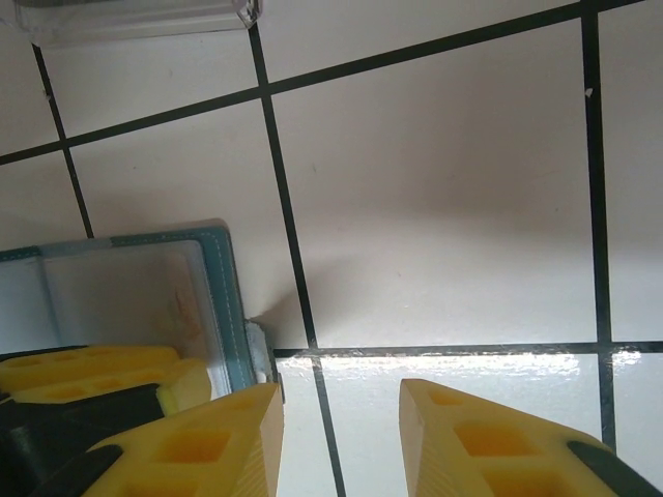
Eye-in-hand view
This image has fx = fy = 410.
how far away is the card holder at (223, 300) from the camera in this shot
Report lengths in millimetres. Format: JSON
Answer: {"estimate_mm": 165}
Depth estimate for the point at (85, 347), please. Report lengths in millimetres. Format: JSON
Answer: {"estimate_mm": 163}
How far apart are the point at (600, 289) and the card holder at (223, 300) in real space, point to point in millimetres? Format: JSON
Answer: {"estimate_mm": 133}
